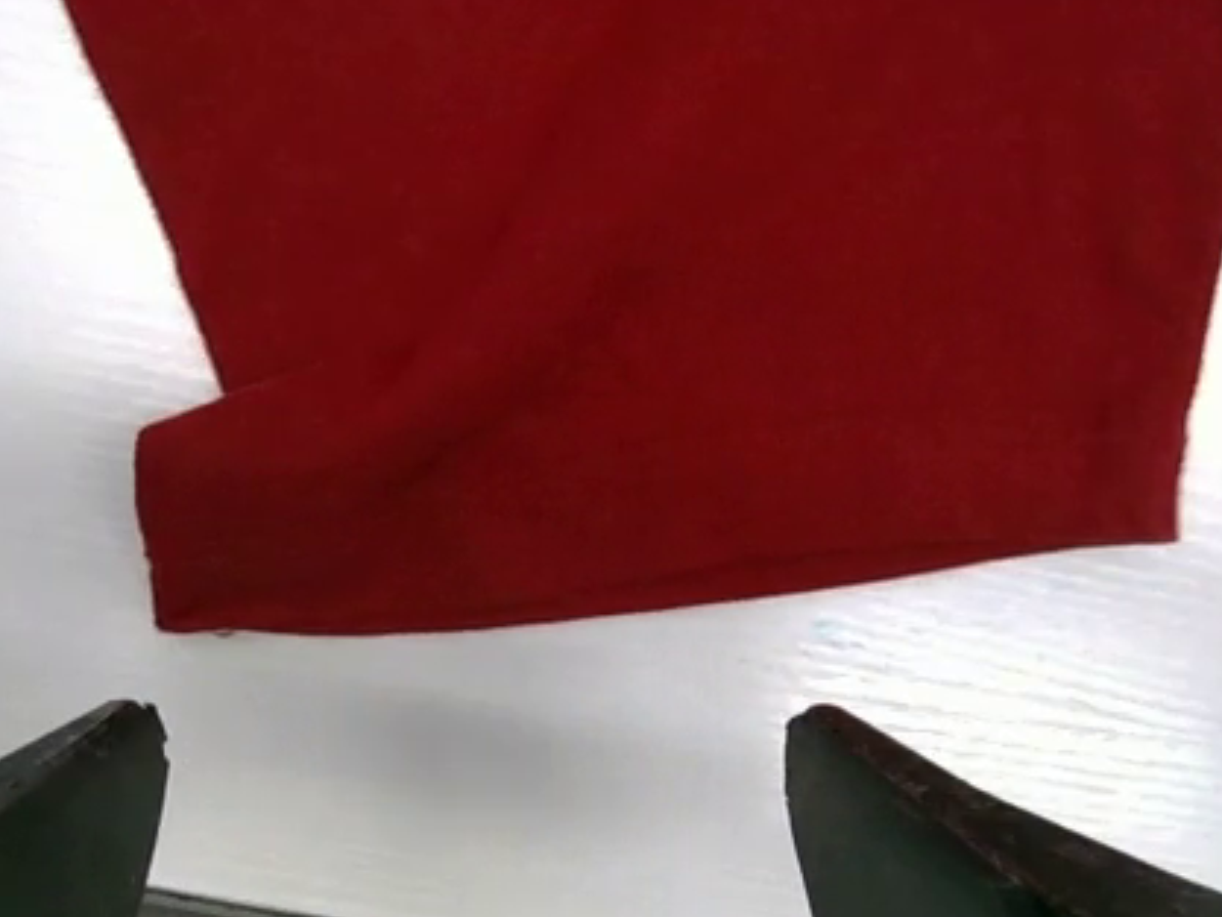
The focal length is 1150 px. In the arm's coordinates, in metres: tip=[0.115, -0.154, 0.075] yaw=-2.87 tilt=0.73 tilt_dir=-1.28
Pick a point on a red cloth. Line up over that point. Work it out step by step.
Red cloth: pixel (657, 247)
Spot straight below the gripper: (494, 636)
Gap right in the image ≈ 0.030 m
Gap up in the image ≈ 0.070 m
Image right, in the arm's axes = (cos(yaw), sin(yaw)) = (cos(-2.87), sin(-2.87)) = (-0.963, -0.268)
Image up, in the arm's axes = (-sin(yaw), cos(yaw)) = (0.268, -0.963)
Move = gap right × image right + gap up × image up = 0.030 × (-0.963, -0.268) + 0.070 × (0.268, -0.963) = (-0.010, -0.075) m
Goal = tip + move = (0.115, -0.154) + (-0.010, -0.075) = (0.105, -0.229) m
Length of the move = √((-0.010)² + (-0.075)²) = 0.076 m
Lined up already (within 0.02 m)? 0.076 ≥ 0.02, so no
